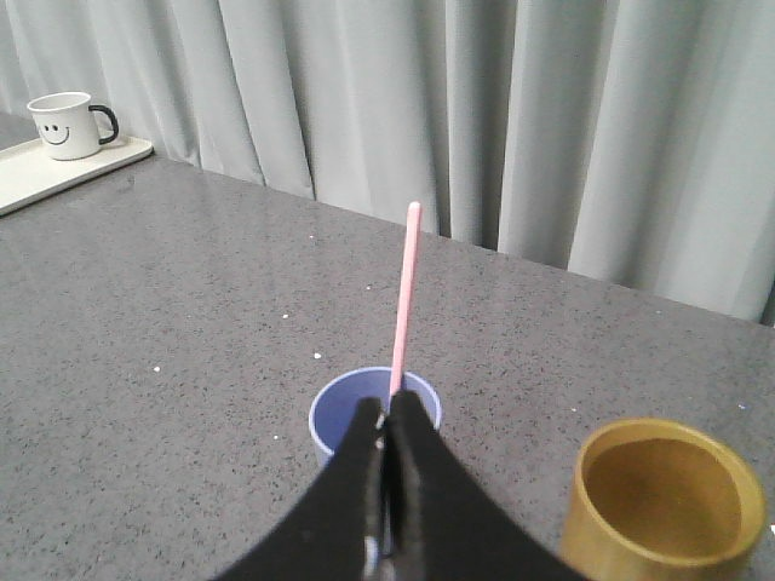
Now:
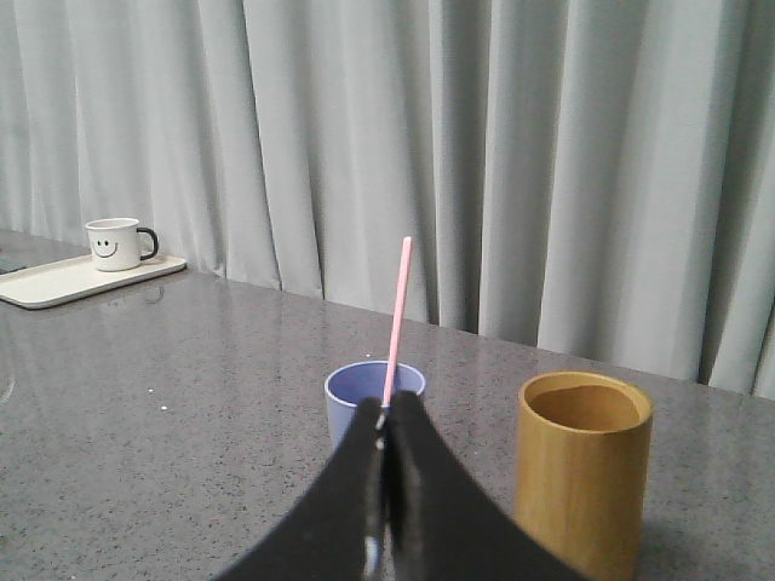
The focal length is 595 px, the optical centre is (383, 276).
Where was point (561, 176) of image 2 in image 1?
[618, 61]
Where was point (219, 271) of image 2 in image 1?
[192, 159]
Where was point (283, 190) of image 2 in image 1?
[256, 67]
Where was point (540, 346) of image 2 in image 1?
[572, 269]
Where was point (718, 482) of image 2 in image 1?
out of view
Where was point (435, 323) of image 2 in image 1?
[446, 235]
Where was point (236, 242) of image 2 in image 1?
[207, 128]
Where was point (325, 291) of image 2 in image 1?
[315, 188]
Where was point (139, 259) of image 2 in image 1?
[98, 143]
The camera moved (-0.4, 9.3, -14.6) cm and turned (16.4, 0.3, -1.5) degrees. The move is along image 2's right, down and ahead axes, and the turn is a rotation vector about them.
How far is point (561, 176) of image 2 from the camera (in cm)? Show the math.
Match in image 1: (618, 61)
Lens distortion: small
Corrected for the turn = (618, 61) rotated by (-16.4, -0.3, 1.5) degrees = (604, 246)
Parallax in y = 246 - 176 = 70 px
Pixels from centre = 246 - 276 = -30 px
Depth = (focal length · move down - pixels from centre · move ahead) / parallax = (595 · 9.3 - (-30) · (-14.6)) / 70 = (5533.5 - 438) / 70 = 5095.5 / 70 = 72.8 cm
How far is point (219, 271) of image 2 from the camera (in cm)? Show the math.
Match in image 1: (192, 159)
Lens distortion: small
Corrected for the turn = (192, 159) rotated by (-16.4, -0.3, 1.5) degrees = (192, 326)
Parallax in y = 326 - 271 = 55 px
Pixels from centre = 326 - 276 = 50 px
Depth = (focal length · move down - pixels from centre · move ahead) / parallax = (595 · 9.3 - 50 · (-14.6)) / 55 = (5533.5 - (-730)) / 55 = 6263.5 / 55 = 113.9 cm
